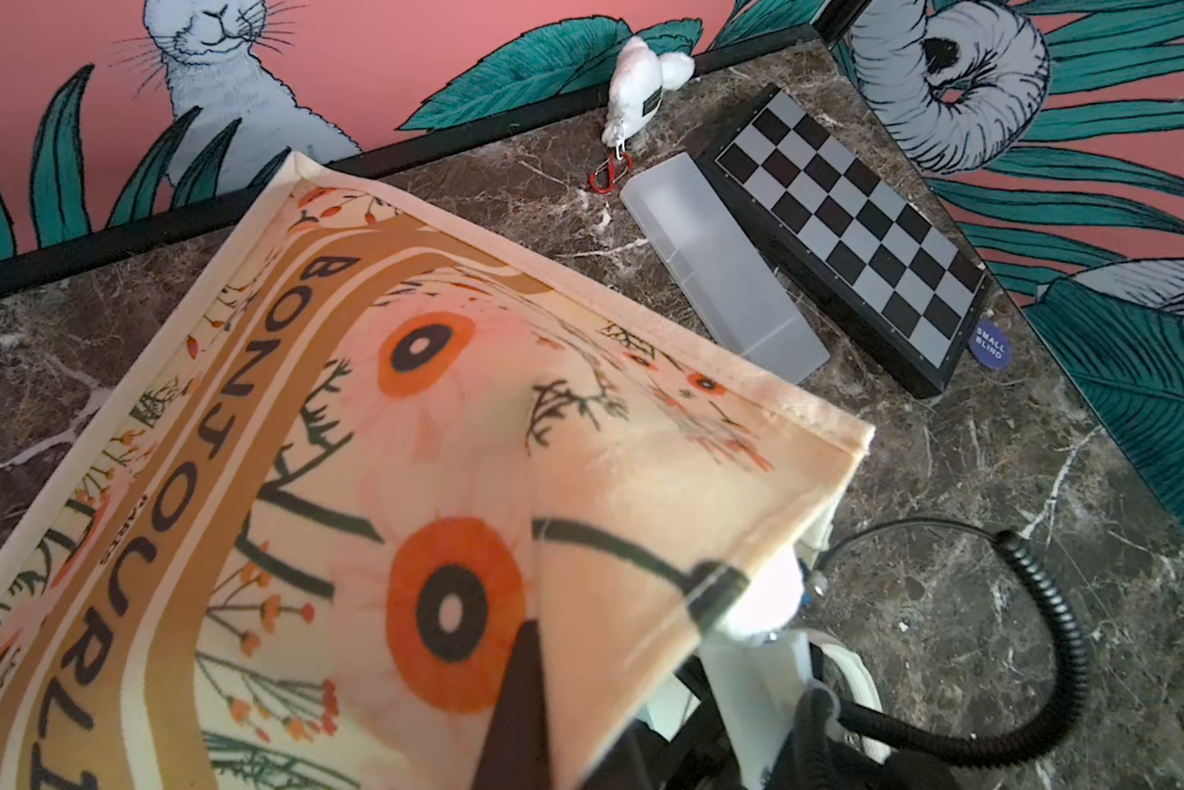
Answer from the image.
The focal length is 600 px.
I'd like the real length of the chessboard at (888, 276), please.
~11 inches

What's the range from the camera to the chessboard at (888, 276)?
~21 inches

